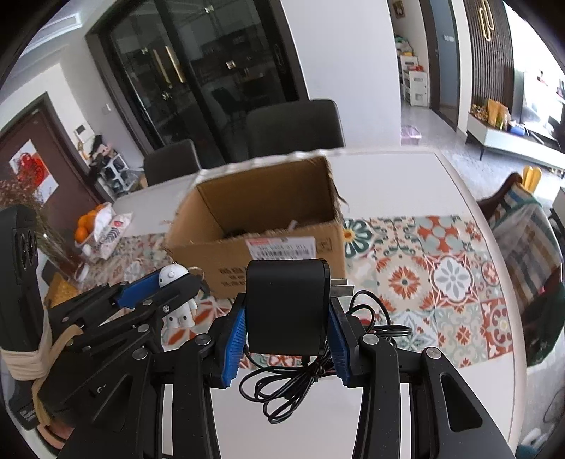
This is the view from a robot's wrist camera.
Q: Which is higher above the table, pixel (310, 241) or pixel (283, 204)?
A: Pixel (310, 241).
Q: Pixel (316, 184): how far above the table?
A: 106 millimetres.
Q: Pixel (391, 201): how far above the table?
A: 0 millimetres.
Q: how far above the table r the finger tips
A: 197 millimetres.
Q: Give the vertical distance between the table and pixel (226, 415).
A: 0 millimetres.
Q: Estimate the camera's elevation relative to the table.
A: 317 millimetres.
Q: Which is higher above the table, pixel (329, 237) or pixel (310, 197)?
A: Pixel (329, 237).
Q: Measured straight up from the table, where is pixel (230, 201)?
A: 99 millimetres.
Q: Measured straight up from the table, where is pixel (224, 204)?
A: 97 millimetres.
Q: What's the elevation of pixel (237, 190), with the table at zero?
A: 119 millimetres.
